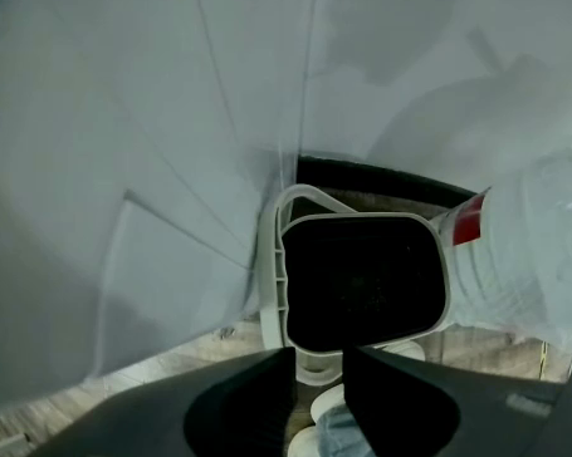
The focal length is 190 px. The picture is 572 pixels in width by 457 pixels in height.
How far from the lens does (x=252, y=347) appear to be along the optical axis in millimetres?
356

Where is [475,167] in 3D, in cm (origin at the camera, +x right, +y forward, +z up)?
(39.6, 28.4, 14.8)

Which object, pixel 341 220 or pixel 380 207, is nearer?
pixel 341 220

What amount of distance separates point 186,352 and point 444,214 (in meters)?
0.625

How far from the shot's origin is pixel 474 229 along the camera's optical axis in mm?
191

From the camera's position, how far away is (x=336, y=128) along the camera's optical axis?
306mm

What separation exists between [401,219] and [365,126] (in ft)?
0.557

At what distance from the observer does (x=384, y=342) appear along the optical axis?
0.195 metres

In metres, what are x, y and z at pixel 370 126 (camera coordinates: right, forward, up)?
(0.135, 0.285, 0.177)

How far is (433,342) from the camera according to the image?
1.158 feet

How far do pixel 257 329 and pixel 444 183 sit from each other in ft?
1.799

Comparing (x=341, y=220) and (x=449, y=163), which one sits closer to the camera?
(x=341, y=220)

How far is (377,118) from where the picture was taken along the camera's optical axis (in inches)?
10.54

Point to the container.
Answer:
(358,283)

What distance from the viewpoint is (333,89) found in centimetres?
24.0

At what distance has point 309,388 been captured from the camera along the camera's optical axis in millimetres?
338

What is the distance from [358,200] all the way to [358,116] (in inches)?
8.78

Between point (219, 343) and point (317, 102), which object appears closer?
point (317, 102)
